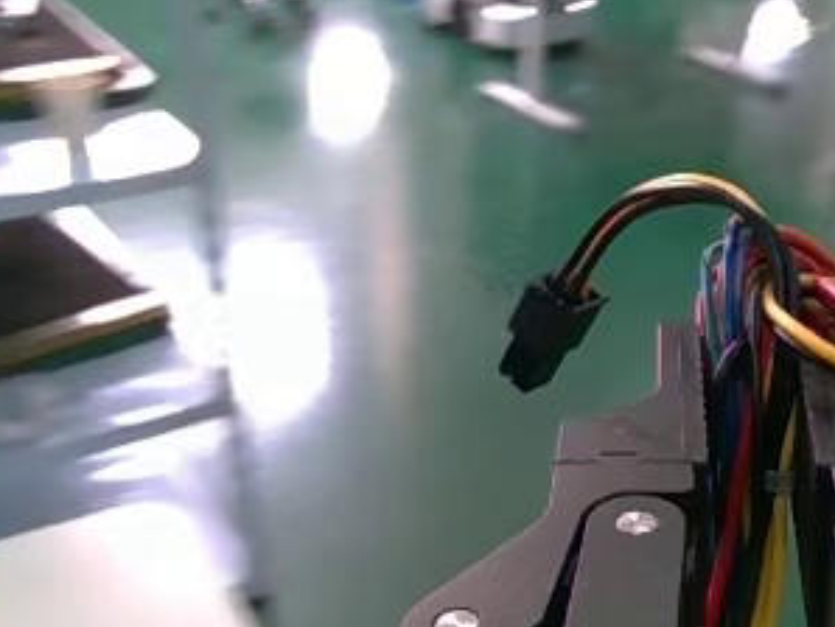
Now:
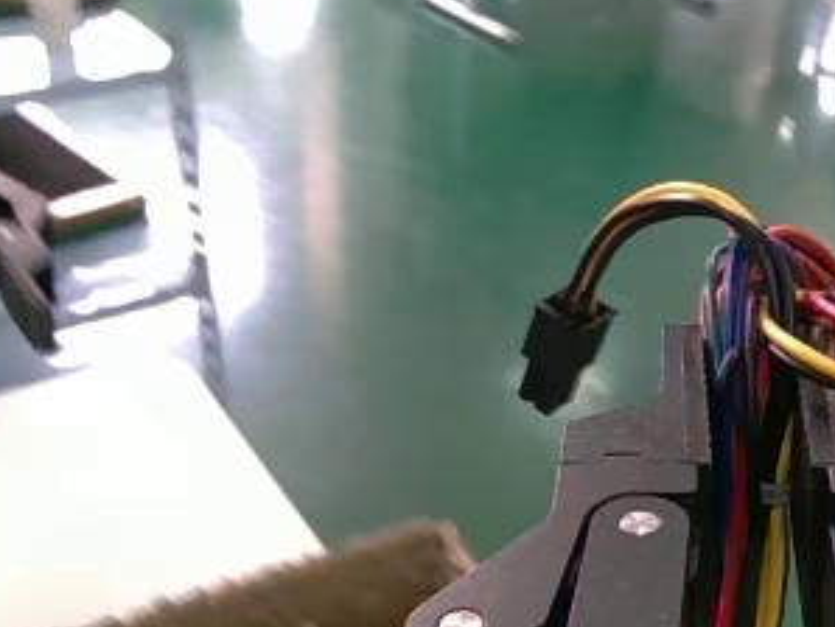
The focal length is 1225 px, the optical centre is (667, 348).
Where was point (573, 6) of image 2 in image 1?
[640, 96]
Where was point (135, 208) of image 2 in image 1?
[158, 319]
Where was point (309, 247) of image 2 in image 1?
[364, 352]
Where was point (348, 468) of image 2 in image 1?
[392, 586]
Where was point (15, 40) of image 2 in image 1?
[37, 140]
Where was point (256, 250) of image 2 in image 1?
[311, 358]
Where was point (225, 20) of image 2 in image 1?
[289, 120]
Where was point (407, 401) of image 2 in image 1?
[459, 520]
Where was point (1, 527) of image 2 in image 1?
out of view
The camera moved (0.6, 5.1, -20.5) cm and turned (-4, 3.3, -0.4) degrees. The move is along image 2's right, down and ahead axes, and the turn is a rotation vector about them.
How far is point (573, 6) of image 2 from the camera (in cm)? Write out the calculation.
In image 1: (640, 96)
Lens distortion: small
With the camera's turn undone = (640, 96) rotated by (4, -3.3, 0.4) degrees = (570, 4)
Parallax in x = 570 - 573 = -3 px, too small to triangulate
Depth ~ 461.1 cm
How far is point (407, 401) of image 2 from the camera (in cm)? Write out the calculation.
In image 1: (459, 520)
Lens distortion: small
With the camera's turn undone = (459, 520) rotated by (4, -3.3, 0.4) degrees = (386, 433)
Parallax in y = 433 - 401 = 32 px
Pixels from centre = 433 - 348 = 85 px
Depth = (focal length * move down - pixels from centre * move ahead) / parallax = (1225 * 5.1 - 85 * (-20.5)) / 32 = (6247.5 - (-1742.5)) / 32 = 7990 / 32 = 249.7 cm
